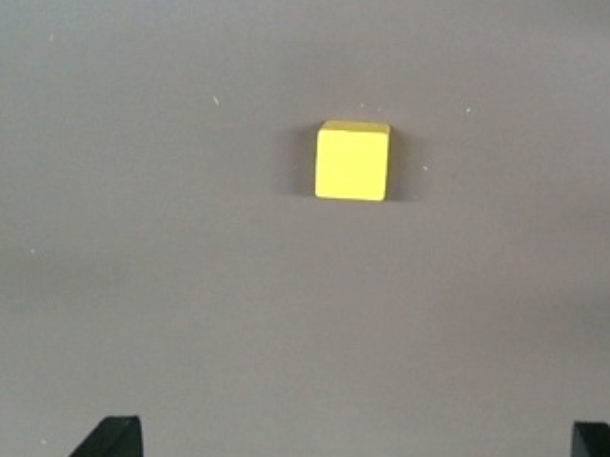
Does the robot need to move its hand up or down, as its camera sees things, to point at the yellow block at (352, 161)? up
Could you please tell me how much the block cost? Sorry, the photo can't show that.
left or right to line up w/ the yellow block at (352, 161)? left
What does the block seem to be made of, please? It may be painted wood or plastic, though the photo doesn't make it certain.
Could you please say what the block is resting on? A plain grey surface.
